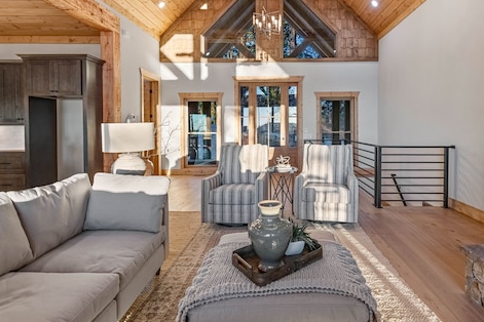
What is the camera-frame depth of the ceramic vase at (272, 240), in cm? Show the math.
Edges: (269, 199), (269, 270)
True size parallel to the image plane ≈ 37.2 cm
Size in the image = 270 - 199 = 71 px
Focal length ≈ 330 px
Distance from the camera = focal length * true size / size in the image = 330 * 37.2 / 71 = 172.9 cm
